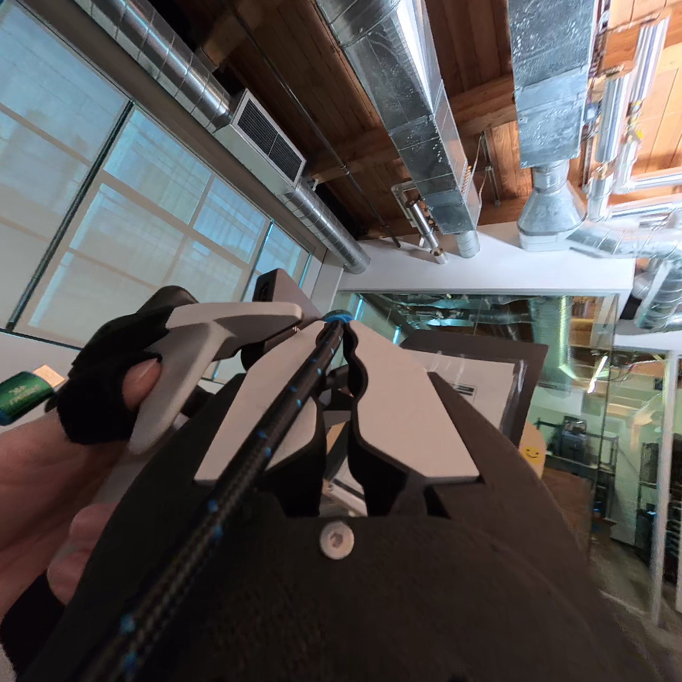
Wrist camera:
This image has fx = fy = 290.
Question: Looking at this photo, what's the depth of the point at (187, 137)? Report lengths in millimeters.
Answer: That's 2663 mm.

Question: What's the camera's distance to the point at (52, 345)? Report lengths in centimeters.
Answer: That's 212.9 cm.

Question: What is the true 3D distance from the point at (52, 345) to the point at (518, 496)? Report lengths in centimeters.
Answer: Around 300.8 cm, point to point.

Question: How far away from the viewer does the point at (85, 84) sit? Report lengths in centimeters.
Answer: Depth: 215.9 cm.

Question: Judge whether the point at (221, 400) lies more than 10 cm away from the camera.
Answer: No

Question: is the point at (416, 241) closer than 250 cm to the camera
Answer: No

